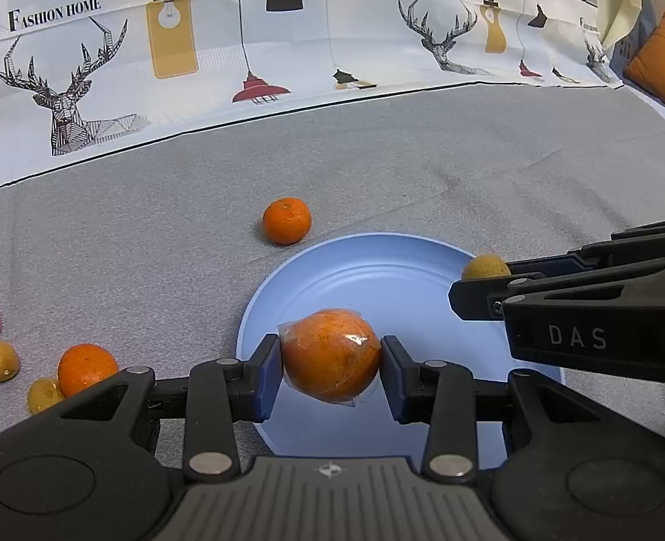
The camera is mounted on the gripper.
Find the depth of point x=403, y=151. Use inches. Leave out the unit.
17.0
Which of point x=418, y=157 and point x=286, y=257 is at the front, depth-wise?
point x=286, y=257
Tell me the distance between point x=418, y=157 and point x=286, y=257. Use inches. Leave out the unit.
8.1
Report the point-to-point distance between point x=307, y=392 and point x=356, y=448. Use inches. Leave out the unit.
3.3
